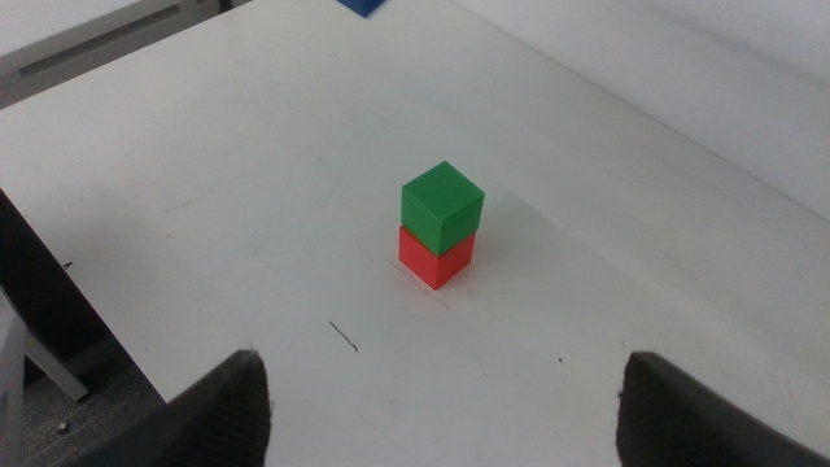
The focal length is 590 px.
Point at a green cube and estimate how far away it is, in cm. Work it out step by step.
Position in the image: (442, 200)
Edges: (413, 234), (467, 180)
Span in pixels = sqrt((467 - 413)^2 + (234 - 180)^2) = 76 px
Real span: about 6.6 cm
Depth = focal length * real span / span in pixels = 590 * 6.6 / 76 = 51.2 cm
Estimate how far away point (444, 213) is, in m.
0.468
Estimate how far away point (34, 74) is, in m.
0.742
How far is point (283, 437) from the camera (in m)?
0.464
